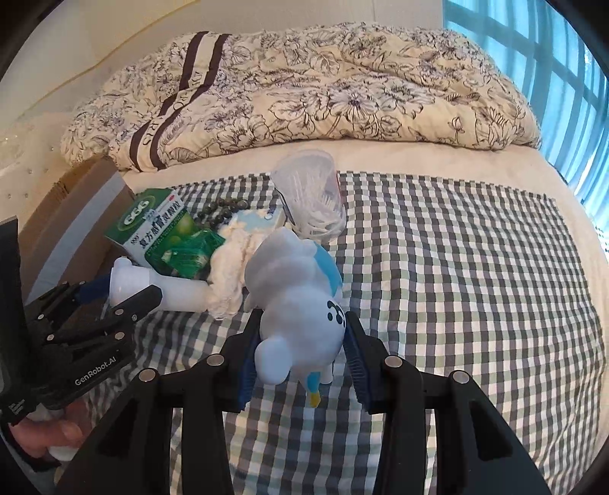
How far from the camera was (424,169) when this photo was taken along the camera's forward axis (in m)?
0.313

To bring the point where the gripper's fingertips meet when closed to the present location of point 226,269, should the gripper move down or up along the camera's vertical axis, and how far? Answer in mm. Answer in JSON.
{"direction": "up", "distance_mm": 25}

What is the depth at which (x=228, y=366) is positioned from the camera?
72 mm

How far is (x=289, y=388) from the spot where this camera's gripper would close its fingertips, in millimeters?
84

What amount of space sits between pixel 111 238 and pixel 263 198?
0.700 feet

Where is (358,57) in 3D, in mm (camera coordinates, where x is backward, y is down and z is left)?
(-450, -530, -144)

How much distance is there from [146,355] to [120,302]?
8.8 centimetres

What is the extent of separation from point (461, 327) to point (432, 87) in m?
0.474

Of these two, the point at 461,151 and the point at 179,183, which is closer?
the point at 461,151

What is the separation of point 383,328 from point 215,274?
15.2 centimetres

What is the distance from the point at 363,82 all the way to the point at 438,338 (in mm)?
491

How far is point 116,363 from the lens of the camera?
0.316ft

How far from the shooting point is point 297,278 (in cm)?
9.7

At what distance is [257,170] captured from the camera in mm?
372

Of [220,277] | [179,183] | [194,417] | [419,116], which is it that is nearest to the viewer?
[194,417]

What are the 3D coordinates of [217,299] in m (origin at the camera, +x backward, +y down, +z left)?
(-0.194, 0.039, 0.076)

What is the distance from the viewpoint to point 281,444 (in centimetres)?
14.2

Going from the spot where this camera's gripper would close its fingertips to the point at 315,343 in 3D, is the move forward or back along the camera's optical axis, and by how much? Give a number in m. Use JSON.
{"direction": "back", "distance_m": 0.039}

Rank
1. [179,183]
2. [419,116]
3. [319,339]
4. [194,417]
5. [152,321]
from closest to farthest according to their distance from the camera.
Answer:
[194,417], [319,339], [152,321], [419,116], [179,183]

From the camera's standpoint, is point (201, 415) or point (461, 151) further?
point (461, 151)

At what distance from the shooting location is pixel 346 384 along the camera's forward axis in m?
0.165

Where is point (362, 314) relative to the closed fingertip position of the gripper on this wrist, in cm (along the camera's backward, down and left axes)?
(-6.5, 1.5, -4.9)

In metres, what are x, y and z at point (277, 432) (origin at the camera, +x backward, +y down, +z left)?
(-0.149, 0.143, 0.022)

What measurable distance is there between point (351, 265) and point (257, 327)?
15.2cm

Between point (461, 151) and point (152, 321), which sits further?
point (461, 151)

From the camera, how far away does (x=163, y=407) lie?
0.177 ft

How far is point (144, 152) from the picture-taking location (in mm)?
457
